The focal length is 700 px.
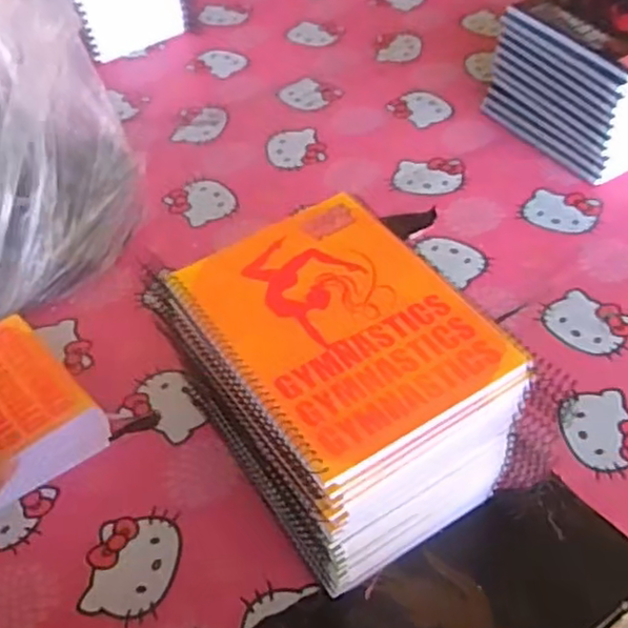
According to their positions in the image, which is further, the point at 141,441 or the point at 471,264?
the point at 471,264

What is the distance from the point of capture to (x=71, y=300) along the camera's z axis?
2.468 ft

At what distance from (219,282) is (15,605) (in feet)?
0.974

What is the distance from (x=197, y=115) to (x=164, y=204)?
19.3 centimetres

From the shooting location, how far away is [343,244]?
19.56 inches

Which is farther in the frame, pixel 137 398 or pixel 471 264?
pixel 471 264

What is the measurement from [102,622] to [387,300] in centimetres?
32.1

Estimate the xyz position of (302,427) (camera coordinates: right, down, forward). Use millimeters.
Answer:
(-6, 66, 393)

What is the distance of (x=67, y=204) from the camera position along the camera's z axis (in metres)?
0.719

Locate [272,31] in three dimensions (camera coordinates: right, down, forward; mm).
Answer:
(-60, -430, 1145)

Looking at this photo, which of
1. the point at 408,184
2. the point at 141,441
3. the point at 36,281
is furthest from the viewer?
the point at 408,184

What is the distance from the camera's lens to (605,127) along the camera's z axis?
2.607 ft

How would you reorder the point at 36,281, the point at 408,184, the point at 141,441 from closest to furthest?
the point at 141,441
the point at 36,281
the point at 408,184

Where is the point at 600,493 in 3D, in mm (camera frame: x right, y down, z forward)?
(237, 150, 554)

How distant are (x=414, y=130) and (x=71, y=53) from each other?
41.6cm

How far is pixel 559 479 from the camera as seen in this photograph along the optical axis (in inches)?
22.20

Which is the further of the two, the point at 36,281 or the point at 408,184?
the point at 408,184

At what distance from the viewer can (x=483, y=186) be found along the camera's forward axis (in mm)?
837

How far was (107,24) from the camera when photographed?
3.499 feet

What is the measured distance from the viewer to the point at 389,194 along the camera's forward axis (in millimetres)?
842

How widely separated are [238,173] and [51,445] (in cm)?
43.3

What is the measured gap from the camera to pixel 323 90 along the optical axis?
1.008 metres

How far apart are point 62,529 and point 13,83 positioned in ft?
1.391
